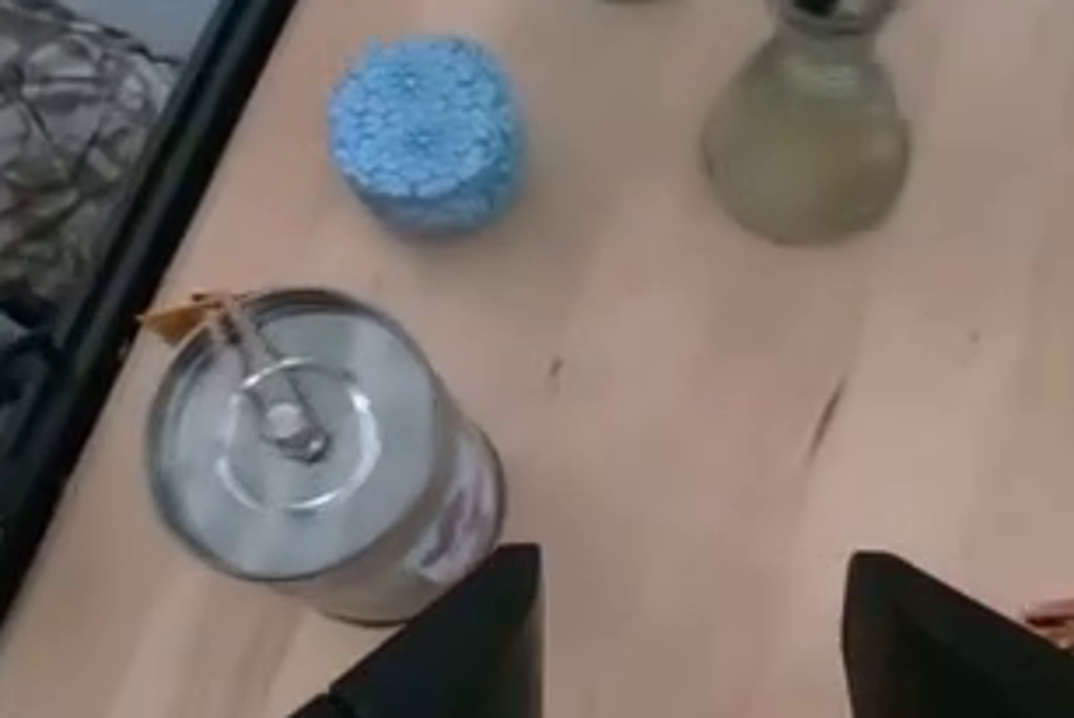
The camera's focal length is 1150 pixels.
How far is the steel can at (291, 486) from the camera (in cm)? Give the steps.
Real size ≈ 6.9 cm
Edges: (210, 561), (425, 365)
Size in pixels = √((425 - 210)² + (561 - 365)²) = 291 px
Depth = focal length × real size / size in pixels = 1150 × 6.9 / 291 = 27.3 cm
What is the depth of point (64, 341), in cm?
38.6
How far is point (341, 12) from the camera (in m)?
0.423
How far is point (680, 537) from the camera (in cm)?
34.9
